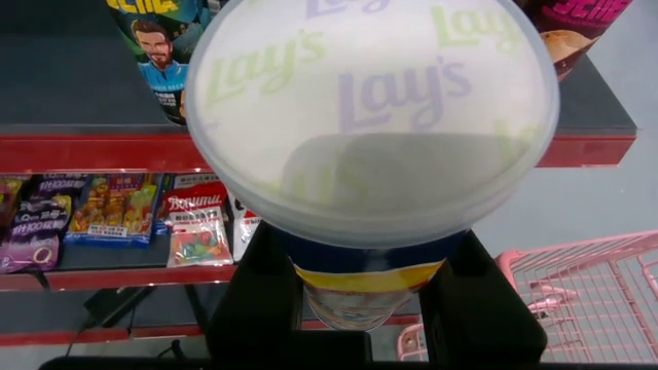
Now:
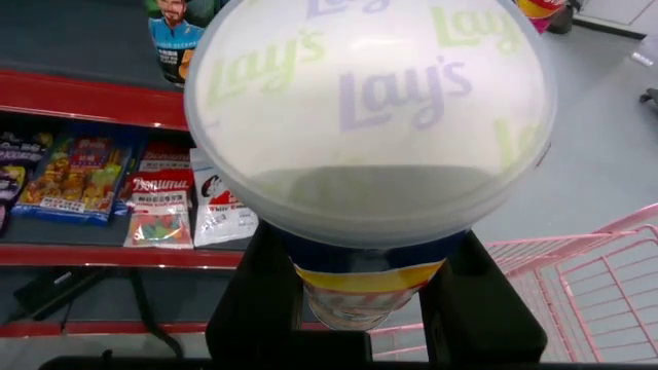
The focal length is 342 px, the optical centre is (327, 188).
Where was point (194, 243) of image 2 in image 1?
[234, 257]
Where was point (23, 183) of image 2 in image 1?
[70, 212]
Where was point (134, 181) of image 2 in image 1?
[169, 200]
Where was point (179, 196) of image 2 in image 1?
[214, 212]
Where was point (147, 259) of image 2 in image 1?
[192, 276]
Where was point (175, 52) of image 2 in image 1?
[171, 95]
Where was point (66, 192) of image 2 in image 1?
[108, 218]
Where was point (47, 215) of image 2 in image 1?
[95, 241]
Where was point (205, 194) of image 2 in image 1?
[239, 208]
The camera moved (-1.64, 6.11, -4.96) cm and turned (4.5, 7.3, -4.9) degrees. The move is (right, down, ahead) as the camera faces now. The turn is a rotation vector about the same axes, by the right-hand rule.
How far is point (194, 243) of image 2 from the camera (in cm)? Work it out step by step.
In image 1: (234, 257)
Lens distortion: small
Without the rotation = (234, 257) rotated by (-4.5, -7.3, 4.9) degrees = (176, 279)
Disparity in y = 279 - 243 = 36 px
Pixels from centre = 279 - 188 = 91 px
Depth = (focal length * move down - pixels from centre * move ahead) / disparity = (342 * 6.11 - 91 * (-4.96)) / 36 = (2089.62 - (-451.36)) / 36 = 2540.98 / 36 = 70.6 cm
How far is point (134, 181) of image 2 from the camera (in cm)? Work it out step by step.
In image 1: (169, 200)
Lens distortion: small
Without the rotation = (169, 200) rotated by (-4.5, -7.3, 4.9) degrees = (110, 212)
Disparity in y = 212 - 181 = 31 px
Pixels from centre = 212 - 188 = 24 px
Depth = (focal length * move down - pixels from centre * move ahead) / disparity = (342 * 6.11 - 24 * (-4.96)) / 31 = (2089.62 - (-119.04)) / 31 = 2208.66 / 31 = 71.2 cm
